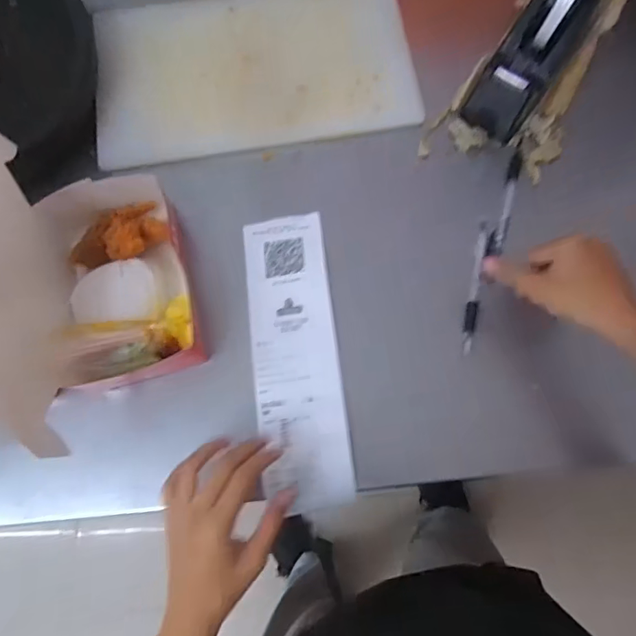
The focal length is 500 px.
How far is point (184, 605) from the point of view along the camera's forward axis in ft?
1.144

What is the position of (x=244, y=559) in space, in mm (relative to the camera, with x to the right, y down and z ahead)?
(-53, 174, 363)

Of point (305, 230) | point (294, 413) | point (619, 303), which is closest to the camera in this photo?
point (619, 303)

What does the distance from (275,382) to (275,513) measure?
11.9 centimetres

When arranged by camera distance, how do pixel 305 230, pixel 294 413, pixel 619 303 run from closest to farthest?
pixel 619 303 → pixel 294 413 → pixel 305 230

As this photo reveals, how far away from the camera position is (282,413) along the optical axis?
456 millimetres

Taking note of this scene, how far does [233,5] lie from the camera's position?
557 mm

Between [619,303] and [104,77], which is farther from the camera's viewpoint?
[104,77]

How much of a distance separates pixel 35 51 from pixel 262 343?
406 millimetres

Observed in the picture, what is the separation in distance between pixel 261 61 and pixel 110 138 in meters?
0.184

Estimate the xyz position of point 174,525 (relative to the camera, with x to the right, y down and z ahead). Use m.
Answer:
(-0.108, 0.155, 0.374)

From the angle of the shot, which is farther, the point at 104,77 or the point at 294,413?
the point at 104,77

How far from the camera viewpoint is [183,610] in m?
0.348

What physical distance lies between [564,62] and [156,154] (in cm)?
42.7

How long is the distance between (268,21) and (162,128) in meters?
0.170

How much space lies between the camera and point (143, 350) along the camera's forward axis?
406 mm

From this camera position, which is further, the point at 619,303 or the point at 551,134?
the point at 551,134

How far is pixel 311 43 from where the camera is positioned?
538 millimetres

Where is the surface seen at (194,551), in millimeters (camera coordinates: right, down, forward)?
(-88, 165, 356)

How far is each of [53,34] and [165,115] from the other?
0.153 m

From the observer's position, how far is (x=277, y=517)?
38.6cm

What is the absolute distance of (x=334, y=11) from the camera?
1.762 ft

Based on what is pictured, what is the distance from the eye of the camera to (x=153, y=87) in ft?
1.749
